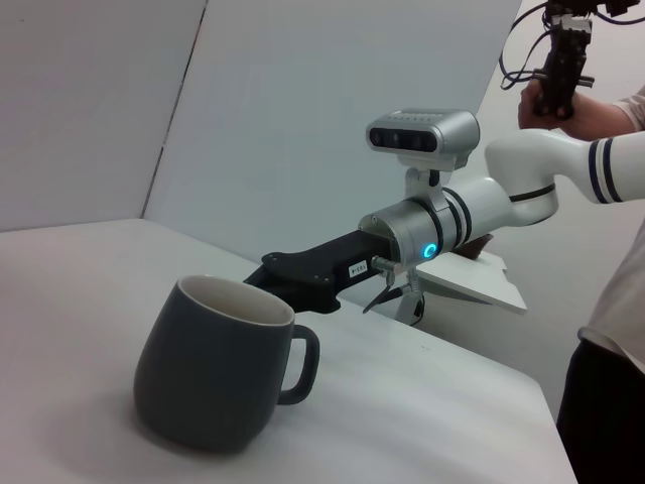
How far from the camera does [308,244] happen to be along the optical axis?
2.810 feet

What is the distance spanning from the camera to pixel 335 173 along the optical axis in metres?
0.836

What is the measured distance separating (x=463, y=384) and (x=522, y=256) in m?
1.730

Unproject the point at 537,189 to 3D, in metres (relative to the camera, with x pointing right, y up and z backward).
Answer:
(0.210, 0.052, -0.585)

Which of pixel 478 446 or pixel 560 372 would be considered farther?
pixel 560 372

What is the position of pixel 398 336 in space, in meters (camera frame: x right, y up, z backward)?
(0.104, -0.115, -0.770)

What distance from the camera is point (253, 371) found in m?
0.370

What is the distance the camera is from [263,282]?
1.668 ft

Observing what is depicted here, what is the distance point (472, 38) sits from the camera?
2.549 feet

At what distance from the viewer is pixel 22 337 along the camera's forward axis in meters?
0.436

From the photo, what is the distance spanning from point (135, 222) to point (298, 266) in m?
0.428

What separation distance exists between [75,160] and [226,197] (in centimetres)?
22.6

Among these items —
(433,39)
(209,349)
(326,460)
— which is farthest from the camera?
(433,39)

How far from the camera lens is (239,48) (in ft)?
2.741

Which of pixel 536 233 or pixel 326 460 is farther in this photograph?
pixel 536 233

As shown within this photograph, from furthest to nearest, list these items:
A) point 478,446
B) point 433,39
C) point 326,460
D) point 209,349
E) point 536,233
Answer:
1. point 536,233
2. point 433,39
3. point 478,446
4. point 326,460
5. point 209,349

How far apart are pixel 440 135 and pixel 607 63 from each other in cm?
185.2

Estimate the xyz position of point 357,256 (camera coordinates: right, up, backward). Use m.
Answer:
(0.036, -0.011, -0.525)

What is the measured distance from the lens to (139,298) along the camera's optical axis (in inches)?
23.11

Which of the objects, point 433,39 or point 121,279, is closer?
point 121,279

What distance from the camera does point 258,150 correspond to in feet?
2.793

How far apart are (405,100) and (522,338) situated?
5.735 ft

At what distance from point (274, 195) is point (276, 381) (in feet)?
1.613
